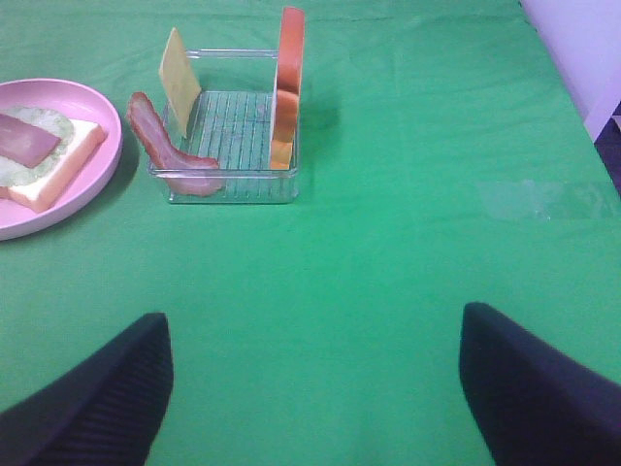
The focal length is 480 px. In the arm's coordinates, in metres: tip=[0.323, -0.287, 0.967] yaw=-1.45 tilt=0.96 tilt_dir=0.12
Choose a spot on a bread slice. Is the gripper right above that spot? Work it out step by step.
Bread slice: pixel (37, 196)
Spot straight below the gripper: below the picture
Gap right in the picture ≈ -0.233 m
Gap up in the picture ≈ 0.219 m
Picture right, in the arm's axes = (cos(yaw), sin(yaw)) = (cos(-1.45), sin(-1.45)) = (0.121, -0.993)
Picture up, in the arm's axes = (-sin(yaw), cos(yaw)) = (0.993, 0.121)
Move = gap right * picture right + gap up * picture up = -0.233 * (0.121, -0.993) + 0.219 * (0.993, 0.121) = (0.189, 0.258) m
New position = tip + move = (0.323, -0.287) + (0.189, 0.258) = (0.512, -0.029) m
Distance to move = sqrt(0.189^2 + 0.258^2) = 0.320 m
Lined up (within 0.02 m)? 0.320 >= 0.02, so no
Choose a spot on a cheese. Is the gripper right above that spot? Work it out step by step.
Cheese: pixel (179, 83)
Spot straight below the gripper: below the picture
Gap right in the picture ≈ -0.127 m
Gap up in the picture ≈ 0.362 m
Picture right, in the arm's axes = (cos(yaw), sin(yaw)) = (cos(-1.45), sin(-1.45)) = (0.121, -0.993)
Picture up, in the arm's axes = (-sin(yaw), cos(yaw)) = (0.993, 0.121)
Move = gap right * picture right + gap up * picture up = -0.127 * (0.121, -0.993) + 0.362 * (0.993, 0.121) = (0.344, 0.170) m
New position = tip + move = (0.323, -0.287) + (0.344, 0.170) = (0.667, -0.117) m
Distance to move = sqrt(0.344^2 + 0.170^2) = 0.384 m
Lined up (within 0.02 m)? 0.384 >= 0.02, so no
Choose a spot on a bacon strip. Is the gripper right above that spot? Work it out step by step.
Bacon strip: pixel (146, 121)
Spot straight below the gripper: below the picture
Gap right in the picture ≈ -0.135 m
Gap up in the picture ≈ 0.264 m
Picture right, in the arm's axes = (cos(yaw), sin(yaw)) = (cos(-1.45), sin(-1.45)) = (0.121, -0.993)
Picture up, in the arm's axes = (-sin(yaw), cos(yaw)) = (0.993, 0.121)
Move = gap right * picture right + gap up * picture up = -0.135 * (0.121, -0.993) + 0.264 * (0.993, 0.121) = (0.246, 0.166) m
New position = tip + move = (0.323, -0.287) + (0.246, 0.166) = (0.569, -0.121) m
Distance to move = sqrt(0.246^2 + 0.166^2) = 0.297 m
Lined up (within 0.02 m)? 0.297 >= 0.02, so no
